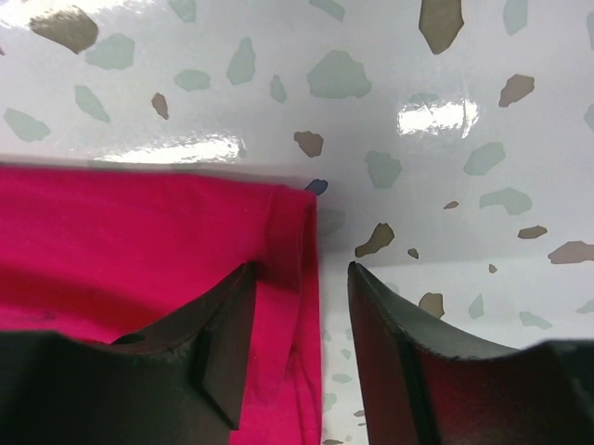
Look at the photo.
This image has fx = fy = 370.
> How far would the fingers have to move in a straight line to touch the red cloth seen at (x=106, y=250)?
My estimate: 86 mm.
